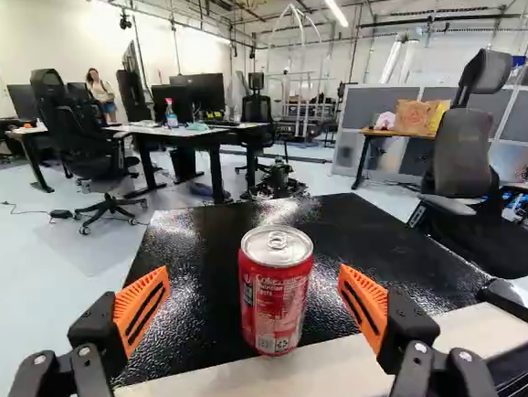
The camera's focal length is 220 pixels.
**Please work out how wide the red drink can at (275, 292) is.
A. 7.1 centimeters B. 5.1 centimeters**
B

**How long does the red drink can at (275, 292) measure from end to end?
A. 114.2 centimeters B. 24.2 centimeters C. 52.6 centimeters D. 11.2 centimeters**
D

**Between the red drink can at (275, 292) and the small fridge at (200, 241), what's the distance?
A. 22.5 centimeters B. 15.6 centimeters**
A

